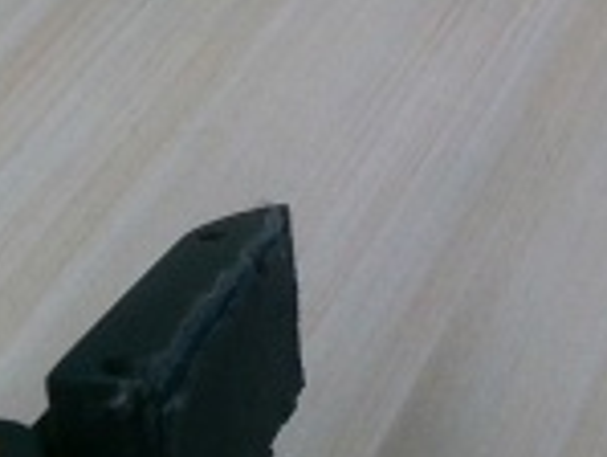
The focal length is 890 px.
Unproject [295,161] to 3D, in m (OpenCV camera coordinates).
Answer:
(-0.001, -0.012, 0.156)

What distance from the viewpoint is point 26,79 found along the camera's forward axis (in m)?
0.172

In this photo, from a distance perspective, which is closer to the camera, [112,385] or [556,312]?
[112,385]

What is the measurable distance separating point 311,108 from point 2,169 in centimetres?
5.2

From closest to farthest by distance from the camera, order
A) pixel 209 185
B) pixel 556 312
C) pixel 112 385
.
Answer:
pixel 112 385
pixel 556 312
pixel 209 185

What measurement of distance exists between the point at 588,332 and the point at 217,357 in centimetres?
7.4

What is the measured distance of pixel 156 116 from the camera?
0.164 m

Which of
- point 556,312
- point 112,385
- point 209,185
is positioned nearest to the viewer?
point 112,385

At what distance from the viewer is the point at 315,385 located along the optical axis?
0.135m

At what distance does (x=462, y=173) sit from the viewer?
0.150m

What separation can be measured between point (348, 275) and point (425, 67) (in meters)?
0.044

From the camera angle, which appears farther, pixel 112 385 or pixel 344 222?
pixel 344 222

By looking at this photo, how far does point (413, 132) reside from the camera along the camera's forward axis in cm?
15.5

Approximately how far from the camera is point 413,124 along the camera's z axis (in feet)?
0.513

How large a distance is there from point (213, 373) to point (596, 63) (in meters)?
0.110

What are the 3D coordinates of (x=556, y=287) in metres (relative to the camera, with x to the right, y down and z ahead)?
(0.040, 0.010, 0.137)

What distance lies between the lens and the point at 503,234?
0.468 feet

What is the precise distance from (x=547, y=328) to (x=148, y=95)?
0.269 feet

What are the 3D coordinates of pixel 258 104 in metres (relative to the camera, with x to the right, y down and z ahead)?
(-0.007, -0.022, 0.163)

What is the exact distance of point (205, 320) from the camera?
0.078m

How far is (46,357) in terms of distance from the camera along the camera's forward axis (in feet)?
0.472

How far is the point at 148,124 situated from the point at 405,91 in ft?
0.147

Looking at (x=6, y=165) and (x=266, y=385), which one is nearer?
(x=266, y=385)
